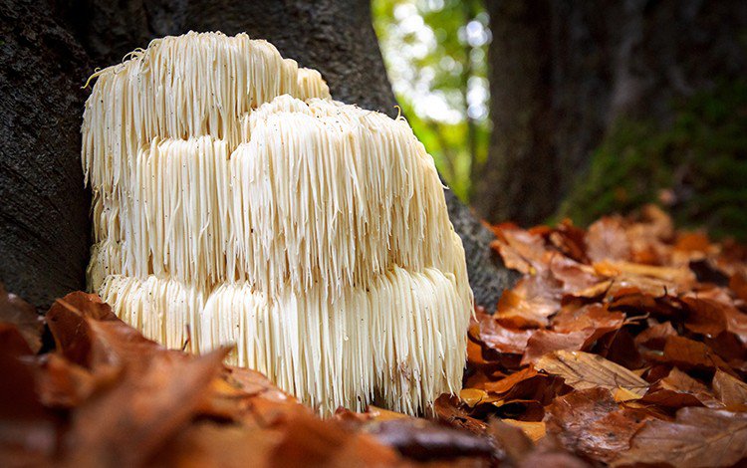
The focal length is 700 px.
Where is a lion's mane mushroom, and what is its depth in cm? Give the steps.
Pixel: (274, 224)
Endpoints: (98, 84), (459, 373)
Span in the image = sqrt((459 - 98)^2 + (373 - 84)^2) = 462 px
Physical span ≈ 30.1 cm
Depth = focal length * physical span / span in the image = 700 * 30.1 / 462 = 45.6 cm
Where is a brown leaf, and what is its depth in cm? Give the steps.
Pixel: (428, 440)
Endpoints: (366, 430), (492, 450)
Span in the image = sqrt((492 - 366)^2 + (450 - 430)^2) = 128 px
Physical span ≈ 6.8 cm
Depth = focal length * physical span / span in the image = 700 * 6.8 / 128 = 37.2 cm
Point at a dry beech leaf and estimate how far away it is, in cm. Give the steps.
Pixel: (591, 371)
Endpoints: (539, 359), (647, 385)
Span in the image = sqrt((647 - 539)^2 + (385 - 359)^2) = 111 px
Physical span ≈ 8.5 cm
Depth = focal length * physical span / span in the image = 700 * 8.5 / 111 = 53.6 cm
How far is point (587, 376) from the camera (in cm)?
52.4
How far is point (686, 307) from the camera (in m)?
0.632
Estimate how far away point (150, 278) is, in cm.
45.8
